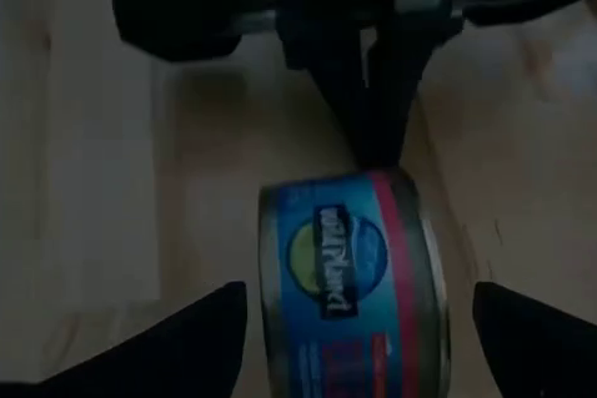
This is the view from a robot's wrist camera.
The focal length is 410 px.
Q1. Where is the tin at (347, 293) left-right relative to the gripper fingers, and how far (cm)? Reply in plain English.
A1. Approximately 0.5 centimeters to the left.

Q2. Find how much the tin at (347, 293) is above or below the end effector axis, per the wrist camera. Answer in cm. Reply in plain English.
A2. Offset is 0.5 centimeters up.

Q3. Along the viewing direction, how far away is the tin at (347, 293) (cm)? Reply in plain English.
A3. 10.0 centimeters, roughly.

